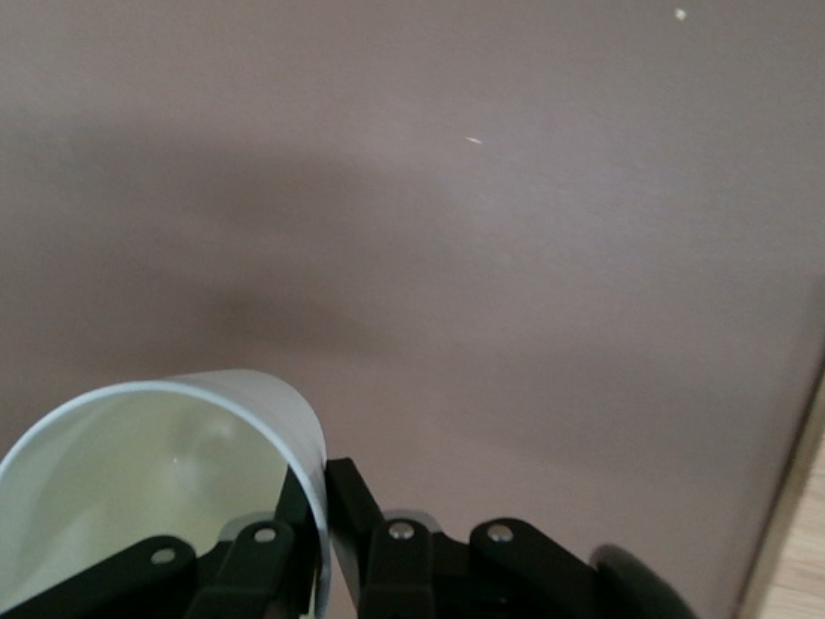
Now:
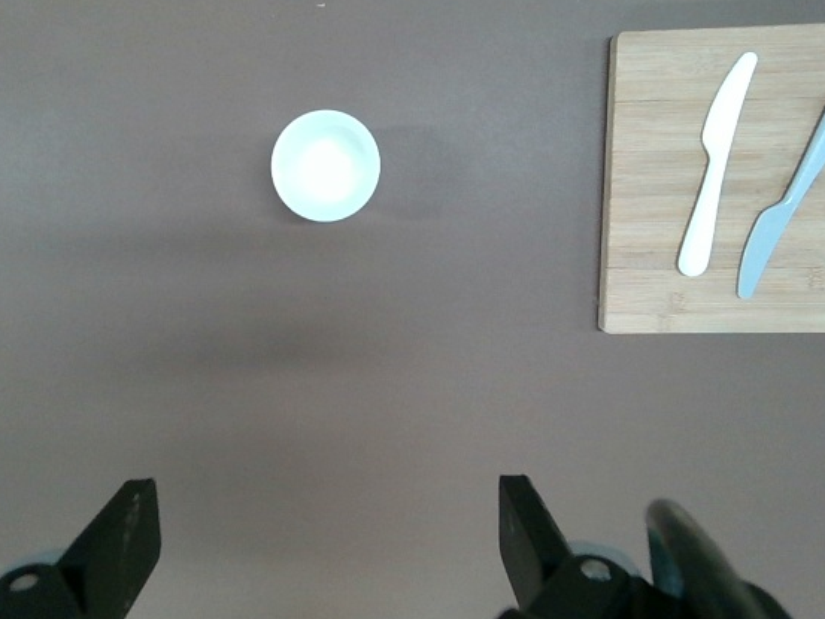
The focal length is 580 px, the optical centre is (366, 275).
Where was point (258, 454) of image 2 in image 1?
out of view
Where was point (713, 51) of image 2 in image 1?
out of view
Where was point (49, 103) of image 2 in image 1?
[52, 181]
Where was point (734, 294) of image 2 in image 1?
out of view
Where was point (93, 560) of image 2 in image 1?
on the gripper
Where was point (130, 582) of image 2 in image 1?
on the gripper
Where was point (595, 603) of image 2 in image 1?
on the gripper
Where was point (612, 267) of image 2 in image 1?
[780, 585]
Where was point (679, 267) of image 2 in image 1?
out of view
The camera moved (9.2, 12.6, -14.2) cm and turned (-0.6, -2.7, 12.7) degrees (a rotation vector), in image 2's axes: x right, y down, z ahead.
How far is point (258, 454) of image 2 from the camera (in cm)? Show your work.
Same point in image 1: out of view, so can't triangulate
Depth ≈ 52.6 cm
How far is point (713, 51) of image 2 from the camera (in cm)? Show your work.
Same point in image 1: out of view, so can't triangulate
Depth ≈ 43.6 cm
